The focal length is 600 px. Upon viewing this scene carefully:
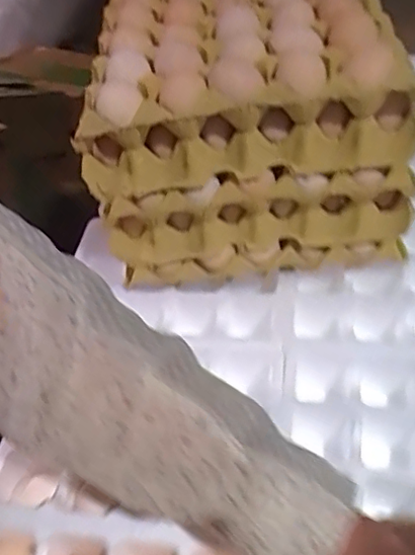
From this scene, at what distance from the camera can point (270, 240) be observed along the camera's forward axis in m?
0.581

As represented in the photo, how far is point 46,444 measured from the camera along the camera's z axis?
367mm

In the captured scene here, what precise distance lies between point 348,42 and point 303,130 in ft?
0.236

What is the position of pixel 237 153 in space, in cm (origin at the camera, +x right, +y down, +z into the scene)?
(2.5, -10.2, 50.3)

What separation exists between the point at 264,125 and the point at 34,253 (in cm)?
23.6

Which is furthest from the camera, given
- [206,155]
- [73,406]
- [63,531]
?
[206,155]

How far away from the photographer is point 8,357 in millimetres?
319

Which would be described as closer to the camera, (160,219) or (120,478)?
(120,478)

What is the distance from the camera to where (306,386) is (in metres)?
0.529

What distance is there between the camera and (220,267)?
581 mm

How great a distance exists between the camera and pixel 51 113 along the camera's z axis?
5.208 feet

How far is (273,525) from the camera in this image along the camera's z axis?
33.9cm

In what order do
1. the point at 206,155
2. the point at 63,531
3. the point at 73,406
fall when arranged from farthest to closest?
the point at 206,155 > the point at 63,531 > the point at 73,406

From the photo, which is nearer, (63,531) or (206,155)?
(63,531)

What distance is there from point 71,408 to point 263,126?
0.269 meters

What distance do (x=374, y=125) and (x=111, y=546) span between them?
0.379 metres

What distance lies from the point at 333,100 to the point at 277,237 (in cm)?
15.7

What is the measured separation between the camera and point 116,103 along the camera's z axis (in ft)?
1.571

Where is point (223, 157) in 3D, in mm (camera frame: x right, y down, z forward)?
(13, -100, 508)

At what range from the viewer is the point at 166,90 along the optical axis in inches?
18.52

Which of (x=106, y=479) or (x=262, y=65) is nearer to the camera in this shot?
(x=106, y=479)

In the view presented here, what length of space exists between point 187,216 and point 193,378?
22.1 cm

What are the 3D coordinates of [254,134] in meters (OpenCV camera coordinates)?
(0.038, -0.115, 0.490)
